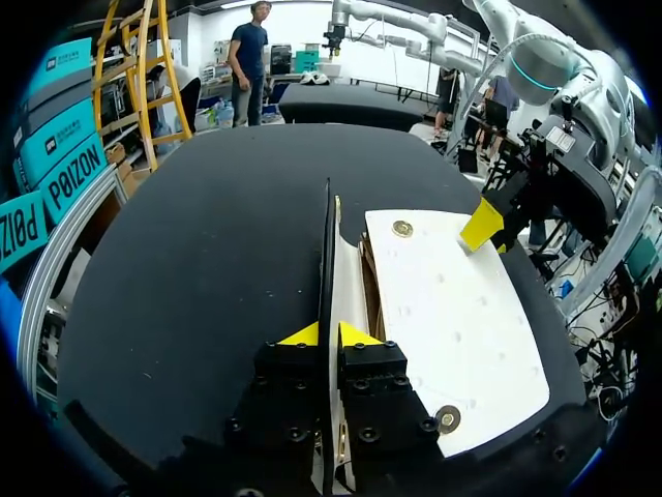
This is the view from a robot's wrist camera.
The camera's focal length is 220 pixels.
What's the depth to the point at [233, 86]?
1608 mm
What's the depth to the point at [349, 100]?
905 mm
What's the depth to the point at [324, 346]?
91 mm
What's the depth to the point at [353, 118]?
882 mm
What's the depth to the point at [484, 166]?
2596 mm
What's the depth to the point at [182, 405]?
110 mm
